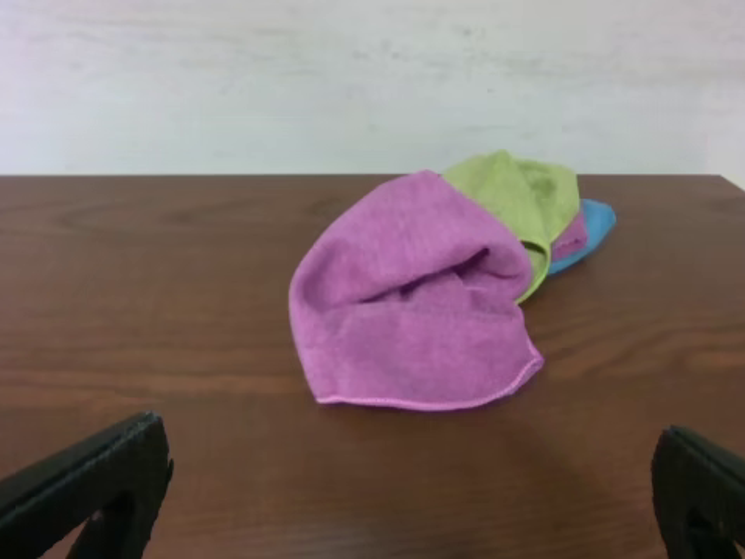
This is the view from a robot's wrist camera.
(1) State whether the lime-green cloth seen at (525,188) appears left or right of the gripper.
A: left
B: right
Solution: B
(2) How far must the end effector move forward until its tips are level with the purple cloth seen at (410,278)?
A: 6.0 inches
B: 3.7 inches
C: 2.3 inches
D: 9.7 inches
Solution: D
(3) How far does the arm still need to advance before the fingertips are even with the lime-green cloth seen at (525,188)?
A: 6.9 inches
B: 9.8 inches
C: 14.0 inches
D: 4.8 inches
Solution: C
